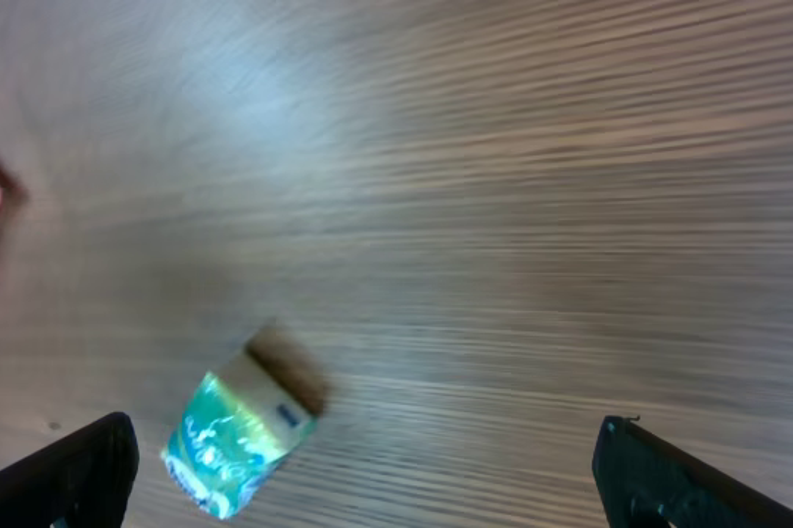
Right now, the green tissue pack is 0.13 m from the gripper tips.
